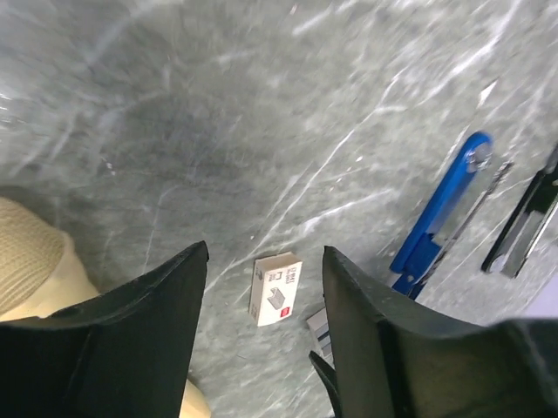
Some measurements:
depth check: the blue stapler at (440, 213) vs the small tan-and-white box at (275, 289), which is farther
I'd go with the blue stapler.
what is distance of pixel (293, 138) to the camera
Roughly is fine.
0.21 m from the camera.
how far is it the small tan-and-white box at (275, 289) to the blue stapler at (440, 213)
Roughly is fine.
Roughly 0.18 m in a straight line.
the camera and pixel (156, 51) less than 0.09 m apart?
No
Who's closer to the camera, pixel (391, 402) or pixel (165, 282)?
Pixel (391, 402).
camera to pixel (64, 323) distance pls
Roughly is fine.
Approximately 0.06 m.
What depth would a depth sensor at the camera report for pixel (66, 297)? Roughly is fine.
Around 0.14 m.
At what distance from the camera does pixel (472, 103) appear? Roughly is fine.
That's 0.28 m.
